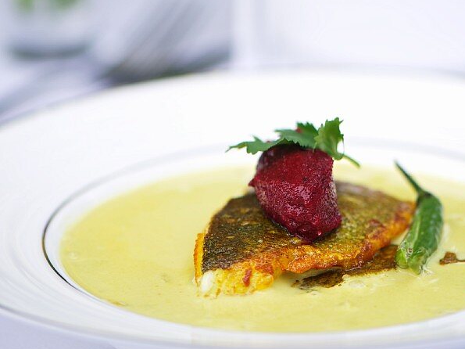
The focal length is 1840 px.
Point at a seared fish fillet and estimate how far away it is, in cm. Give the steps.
Location: (279, 251)
Edge pixels: (194, 263), (411, 214)
Apparent size = √((411 - 194)² + (263 - 214)²) = 222 px
Physical size ≈ 6.7 cm
Depth = focal length · physical size / apparent size = 1840 · 6.7 / 222 = 55.5 cm
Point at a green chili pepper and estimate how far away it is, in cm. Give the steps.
Location: (420, 229)
Edge pixels: (416, 273), (424, 190)
Apparent size = √((424 - 416)² + (273 - 190)²) = 83 px
Physical size ≈ 2.6 cm
Depth = focal length · physical size / apparent size = 1840 · 2.6 / 83 = 57.6 cm
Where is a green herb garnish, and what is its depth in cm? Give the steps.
Location: (304, 140)
Edge pixels: (227, 150), (341, 138)
Apparent size = √((341 - 227)² + (150 - 138)²) = 115 px
Physical size ≈ 3.6 cm
Depth = focal length · physical size / apparent size = 1840 · 3.6 / 115 = 57.6 cm
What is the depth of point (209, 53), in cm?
82.4
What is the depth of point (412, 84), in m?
0.65
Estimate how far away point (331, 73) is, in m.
0.66
